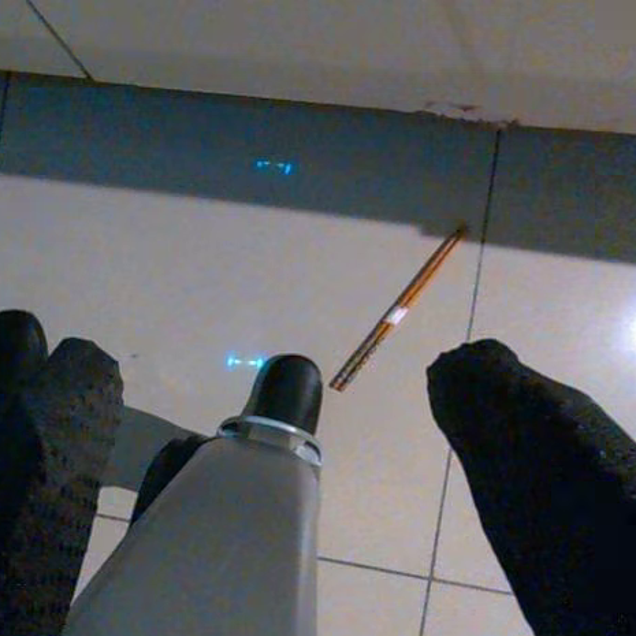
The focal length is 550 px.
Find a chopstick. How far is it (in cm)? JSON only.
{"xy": [426, 274], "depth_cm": 59.2}
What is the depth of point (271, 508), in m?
0.199
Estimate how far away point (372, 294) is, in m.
0.600
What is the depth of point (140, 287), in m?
0.636
